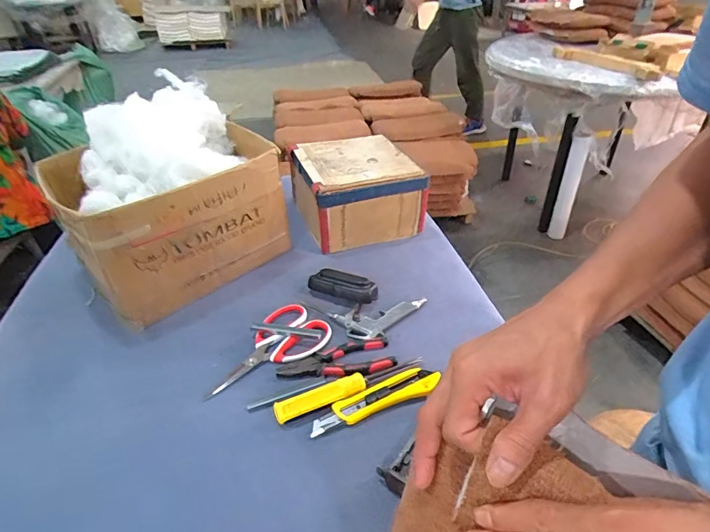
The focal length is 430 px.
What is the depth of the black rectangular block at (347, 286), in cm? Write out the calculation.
Opposite edges: (309, 277), (378, 295)
Physical size parallel to the image plane ≈ 11.3 cm
Size in the image = √((378 - 309)² + (295 - 277)²) = 71 px
Distance = focal length × physical size / size in the image = 430 × 11.3 / 71 = 68.4 cm
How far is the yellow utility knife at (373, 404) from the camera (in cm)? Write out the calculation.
Opposite edges: (312, 424), (440, 373)
Physical size parallel to the image plane ≈ 16.8 cm
Size in the image = √((440 - 312)² + (424 - 373)²) = 138 px
Distance = focal length × physical size / size in the image = 430 × 16.8 / 138 = 52.3 cm
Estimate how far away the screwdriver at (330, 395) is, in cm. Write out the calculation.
Opposite edges: (274, 414), (377, 373)
Physical size parallel to the image plane ≈ 13.9 cm
Size in the image = √((377 - 274)² + (414 - 373)²) = 111 px
Distance = focal length × physical size / size in the image = 430 × 13.9 / 111 = 53.8 cm
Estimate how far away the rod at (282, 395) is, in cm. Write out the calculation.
Opposite edges: (247, 409), (326, 379)
Physical size parallel to the image plane ≈ 10.7 cm
Size in the image = √((326 - 247)² + (409 - 379)²) = 85 px
Distance = focal length × physical size / size in the image = 430 × 10.7 / 85 = 54.1 cm
